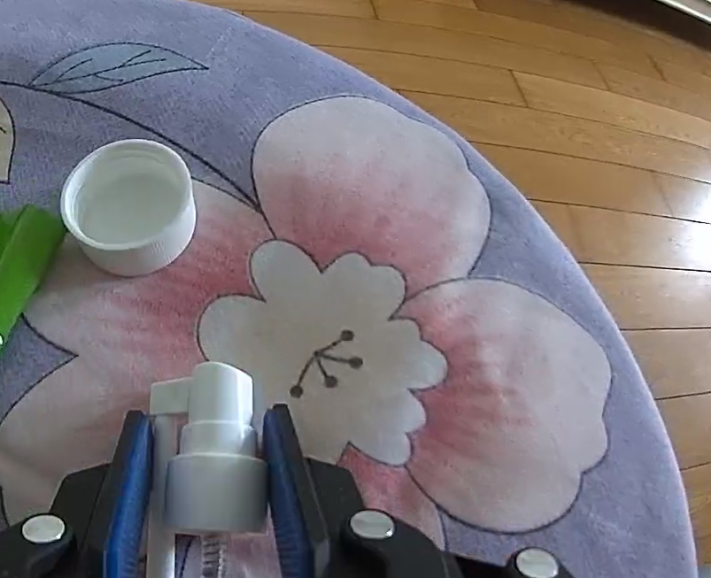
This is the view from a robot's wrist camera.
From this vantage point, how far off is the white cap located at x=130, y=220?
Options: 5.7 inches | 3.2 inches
5.7 inches
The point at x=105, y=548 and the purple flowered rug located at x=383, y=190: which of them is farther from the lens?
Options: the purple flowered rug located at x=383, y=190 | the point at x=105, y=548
the purple flowered rug located at x=383, y=190
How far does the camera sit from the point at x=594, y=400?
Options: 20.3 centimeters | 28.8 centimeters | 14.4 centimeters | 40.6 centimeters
14.4 centimeters
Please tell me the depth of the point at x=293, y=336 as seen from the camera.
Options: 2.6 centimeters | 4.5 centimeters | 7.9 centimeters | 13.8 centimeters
13.8 centimeters
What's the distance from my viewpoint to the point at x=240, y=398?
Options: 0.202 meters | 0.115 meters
0.115 meters
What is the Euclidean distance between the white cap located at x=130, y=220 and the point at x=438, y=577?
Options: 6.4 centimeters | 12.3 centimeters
12.3 centimeters
